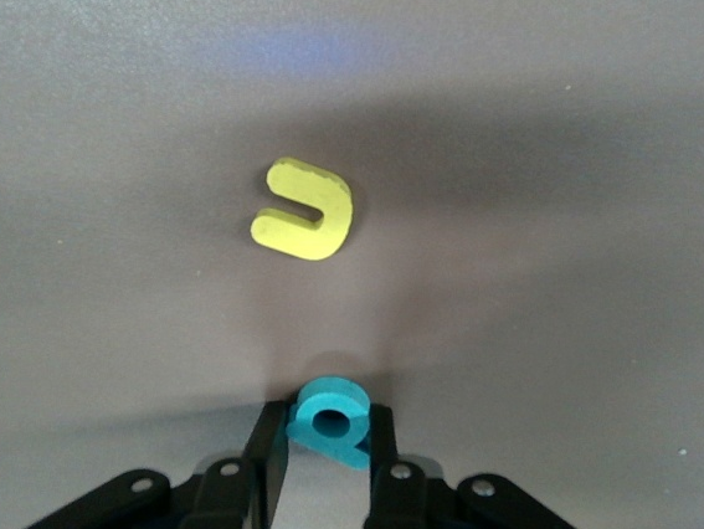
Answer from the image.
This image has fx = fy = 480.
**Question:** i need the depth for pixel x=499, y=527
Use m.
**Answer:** Roughly 0.097 meters from the viewpoint.

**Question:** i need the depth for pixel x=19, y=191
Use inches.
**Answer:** Estimated at 5.1 inches.

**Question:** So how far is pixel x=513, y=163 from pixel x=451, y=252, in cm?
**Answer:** Close to 3.0 centimeters.

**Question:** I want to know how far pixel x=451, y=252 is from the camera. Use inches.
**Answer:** I'd estimate 5.4 inches.

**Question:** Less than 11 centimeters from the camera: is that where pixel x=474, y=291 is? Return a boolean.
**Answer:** False

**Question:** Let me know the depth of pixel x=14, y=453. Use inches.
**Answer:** Estimated at 6.3 inches.

